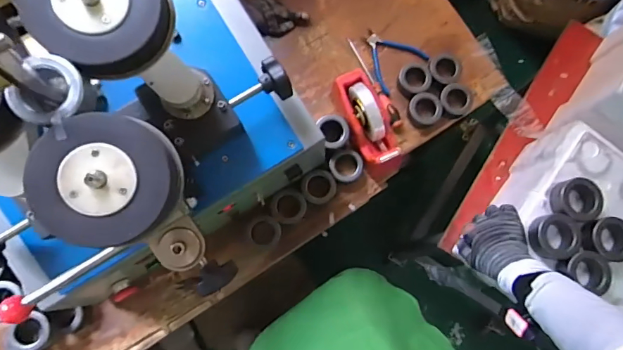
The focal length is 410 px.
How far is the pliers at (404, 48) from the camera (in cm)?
89.6
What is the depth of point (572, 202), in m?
0.623
